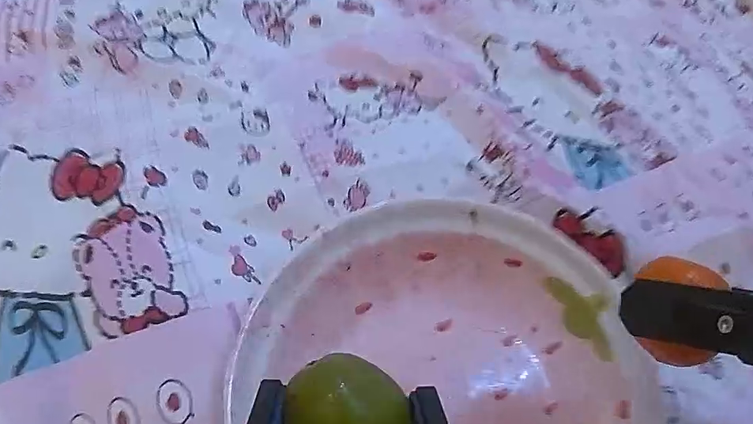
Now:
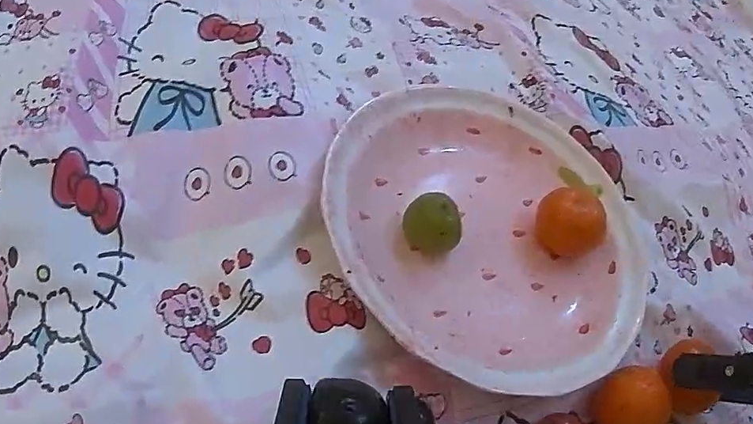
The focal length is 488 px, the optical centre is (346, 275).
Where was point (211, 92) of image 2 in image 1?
[70, 301]
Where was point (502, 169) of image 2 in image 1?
[470, 301]
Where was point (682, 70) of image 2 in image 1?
[668, 66]
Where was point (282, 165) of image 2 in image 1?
[174, 402]
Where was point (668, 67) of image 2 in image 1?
[652, 67]
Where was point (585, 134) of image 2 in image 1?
[573, 219]
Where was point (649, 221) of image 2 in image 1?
hidden
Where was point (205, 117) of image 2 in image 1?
[70, 340]
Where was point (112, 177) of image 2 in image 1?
out of view
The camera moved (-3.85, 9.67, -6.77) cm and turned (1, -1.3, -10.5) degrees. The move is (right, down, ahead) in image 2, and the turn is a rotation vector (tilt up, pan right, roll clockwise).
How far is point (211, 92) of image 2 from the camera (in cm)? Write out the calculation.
In image 1: (70, 301)
Lens distortion: too large to triangulate
Depth by eye ≈ 25.8 cm
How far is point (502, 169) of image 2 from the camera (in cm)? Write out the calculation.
In image 1: (470, 301)
Lens distortion: too large to triangulate
Depth by eye ≈ 30.0 cm
